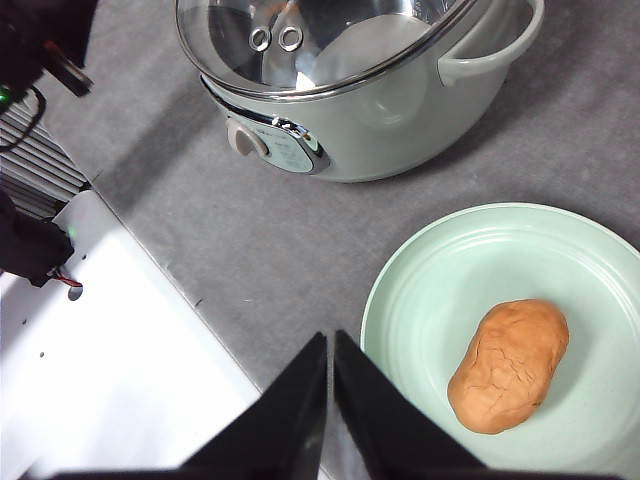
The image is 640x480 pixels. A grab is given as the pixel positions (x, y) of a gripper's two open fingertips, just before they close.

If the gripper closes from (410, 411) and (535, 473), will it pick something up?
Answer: No

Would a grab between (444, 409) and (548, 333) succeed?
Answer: No

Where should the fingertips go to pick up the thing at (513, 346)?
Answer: [[455, 337], [565, 398]]

